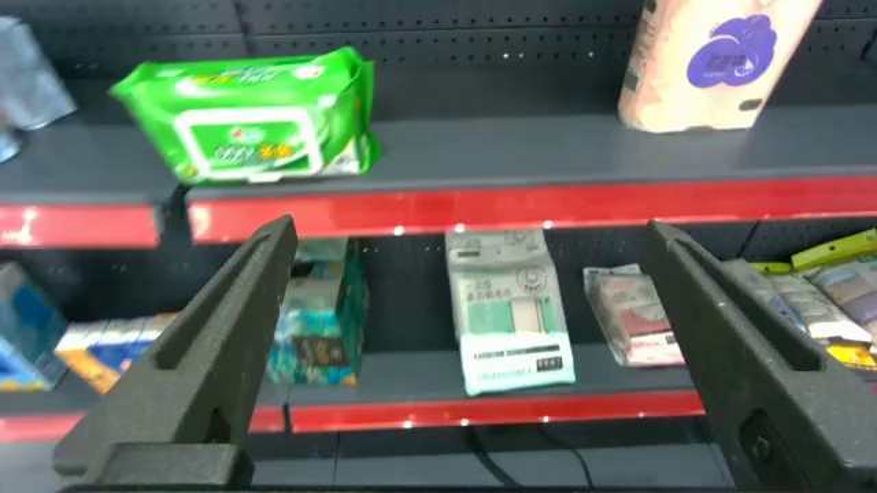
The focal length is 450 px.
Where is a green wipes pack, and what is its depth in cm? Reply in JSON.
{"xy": [247, 112], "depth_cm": 40.0}
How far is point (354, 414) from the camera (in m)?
0.748
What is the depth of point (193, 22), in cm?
62.9
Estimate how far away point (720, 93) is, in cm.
46.2
